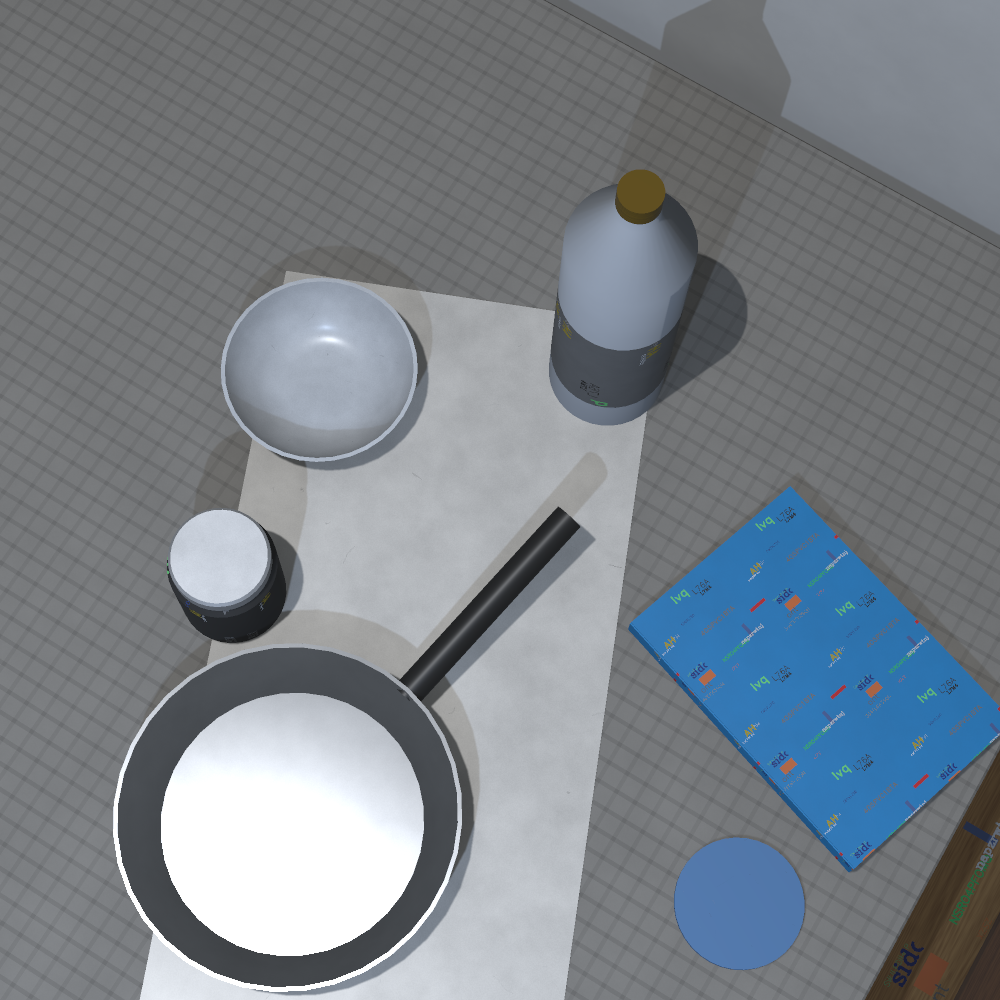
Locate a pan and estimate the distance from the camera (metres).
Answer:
[301, 802], 1.460 metres

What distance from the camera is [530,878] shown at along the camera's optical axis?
1.452 meters

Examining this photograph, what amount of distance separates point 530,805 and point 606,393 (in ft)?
0.985

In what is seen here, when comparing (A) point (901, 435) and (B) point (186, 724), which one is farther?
(A) point (901, 435)

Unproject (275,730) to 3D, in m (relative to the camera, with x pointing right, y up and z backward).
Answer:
(-0.161, -0.165, -1.475)

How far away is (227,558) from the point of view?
1.411 meters

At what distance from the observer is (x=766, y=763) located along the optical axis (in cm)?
146.1

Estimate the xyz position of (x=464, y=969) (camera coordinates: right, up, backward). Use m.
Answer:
(-0.025, -0.326, -1.432)

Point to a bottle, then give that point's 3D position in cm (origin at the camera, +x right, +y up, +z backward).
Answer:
(620, 299), at (7.8, 12.9, -132.8)

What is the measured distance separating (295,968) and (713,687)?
35.4 cm

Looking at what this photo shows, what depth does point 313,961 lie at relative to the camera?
141.7 cm

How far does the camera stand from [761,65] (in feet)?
5.254

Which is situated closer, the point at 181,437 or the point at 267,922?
the point at 267,922

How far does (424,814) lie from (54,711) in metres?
0.277

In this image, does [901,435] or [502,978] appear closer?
[502,978]

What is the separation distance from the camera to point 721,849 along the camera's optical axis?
4.781 feet

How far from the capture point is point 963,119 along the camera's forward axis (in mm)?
1512

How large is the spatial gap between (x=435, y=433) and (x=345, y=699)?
214 mm

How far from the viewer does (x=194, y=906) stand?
1.438 meters
